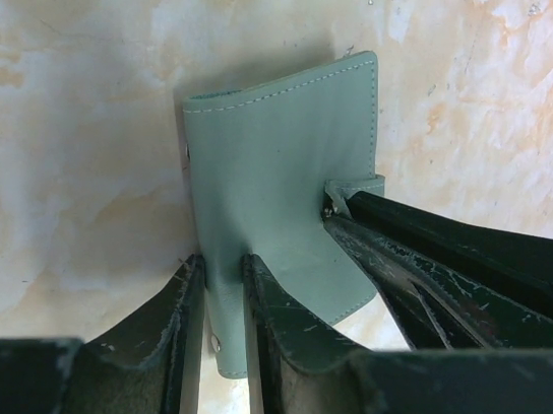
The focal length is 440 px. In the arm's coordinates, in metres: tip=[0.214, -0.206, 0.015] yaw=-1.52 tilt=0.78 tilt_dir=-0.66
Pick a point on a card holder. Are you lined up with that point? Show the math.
Card holder: pixel (282, 158)
Where the gripper would land, going straight down: (222, 265)
Gap right in the image ≈ 0.019 m
Gap up in the image ≈ 0.036 m
Image right, in the arm's axes = (cos(yaw), sin(yaw)) = (cos(-1.52), sin(-1.52)) = (0.051, -0.999)
Image up, in the arm's axes = (-sin(yaw), cos(yaw)) = (0.999, 0.051)
Move = gap right × image right + gap up × image up = 0.019 × (0.051, -0.999) + 0.036 × (0.999, 0.051) = (0.037, -0.017) m
Target = tip + move = (0.214, -0.206) + (0.037, -0.017) = (0.251, -0.223) m
Length of the move = √(0.037² + (-0.017)²) = 0.041 m
Lined up (within 0.02 m)? 0.041 ≥ 0.02, so no
